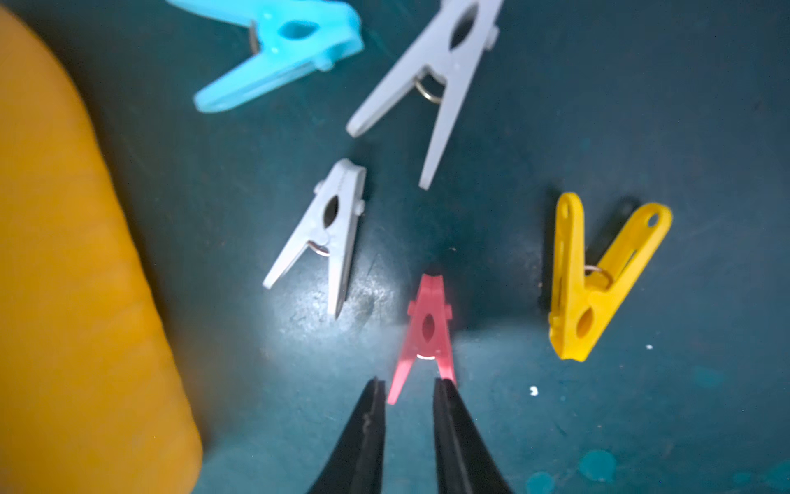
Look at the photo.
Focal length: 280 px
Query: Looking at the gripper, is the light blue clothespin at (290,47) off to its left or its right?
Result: left
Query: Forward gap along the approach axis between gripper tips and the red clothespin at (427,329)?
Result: 2.3 cm
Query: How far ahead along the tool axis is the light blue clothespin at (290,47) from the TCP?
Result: 4.3 cm
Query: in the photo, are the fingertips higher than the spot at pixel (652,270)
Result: no
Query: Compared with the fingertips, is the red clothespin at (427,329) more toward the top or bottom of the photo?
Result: top
